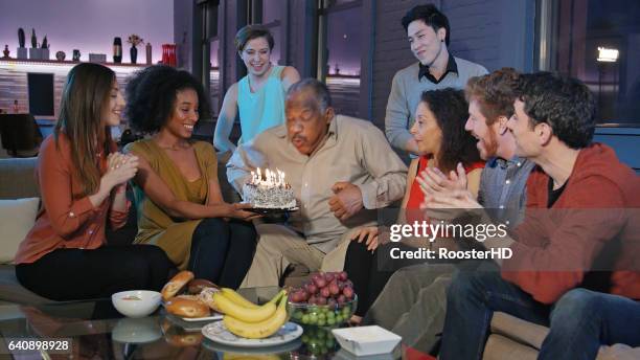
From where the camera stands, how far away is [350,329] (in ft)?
7.32

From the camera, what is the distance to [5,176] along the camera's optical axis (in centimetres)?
370

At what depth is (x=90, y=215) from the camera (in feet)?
9.63

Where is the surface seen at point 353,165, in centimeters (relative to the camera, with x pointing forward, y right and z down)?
(342, 15, -6)

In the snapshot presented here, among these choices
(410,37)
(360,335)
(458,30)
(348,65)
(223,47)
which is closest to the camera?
(360,335)

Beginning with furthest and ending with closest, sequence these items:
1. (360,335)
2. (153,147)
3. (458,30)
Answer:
(458,30), (153,147), (360,335)

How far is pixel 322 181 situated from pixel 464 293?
3.66ft

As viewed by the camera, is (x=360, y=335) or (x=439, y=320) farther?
(x=439, y=320)

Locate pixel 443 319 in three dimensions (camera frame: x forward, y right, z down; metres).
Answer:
(2.69, 0.44, 0.49)

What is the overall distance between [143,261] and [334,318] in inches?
41.0

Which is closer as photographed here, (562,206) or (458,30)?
(562,206)

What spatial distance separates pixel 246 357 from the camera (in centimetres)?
210

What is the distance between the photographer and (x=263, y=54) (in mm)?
4602

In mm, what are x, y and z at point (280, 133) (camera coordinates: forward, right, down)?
(3514, -182, -216)

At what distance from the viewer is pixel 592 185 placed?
2.11 m

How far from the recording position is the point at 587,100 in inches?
89.4

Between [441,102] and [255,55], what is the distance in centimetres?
185

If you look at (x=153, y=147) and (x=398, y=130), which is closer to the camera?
(x=153, y=147)

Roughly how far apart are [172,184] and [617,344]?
2.04m

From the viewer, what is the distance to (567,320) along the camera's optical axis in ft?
6.72

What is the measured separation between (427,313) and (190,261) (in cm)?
110

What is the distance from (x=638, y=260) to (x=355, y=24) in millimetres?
4646

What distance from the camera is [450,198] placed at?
232 cm
